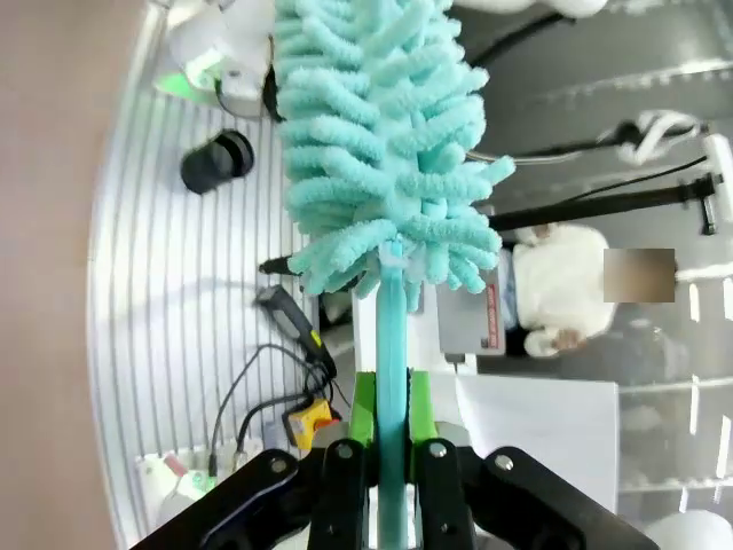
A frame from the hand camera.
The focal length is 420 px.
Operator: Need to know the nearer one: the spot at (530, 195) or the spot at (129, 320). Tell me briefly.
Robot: the spot at (129, 320)
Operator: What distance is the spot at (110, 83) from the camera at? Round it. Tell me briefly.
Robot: Somewhere near 39 cm.
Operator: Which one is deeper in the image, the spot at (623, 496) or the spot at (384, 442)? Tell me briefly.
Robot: That would be the spot at (623, 496).
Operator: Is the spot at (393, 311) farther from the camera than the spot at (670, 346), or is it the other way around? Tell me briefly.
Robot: The spot at (670, 346) is the more distant one.
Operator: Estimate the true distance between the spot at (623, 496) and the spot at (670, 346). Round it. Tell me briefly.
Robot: My estimate is 100 cm.
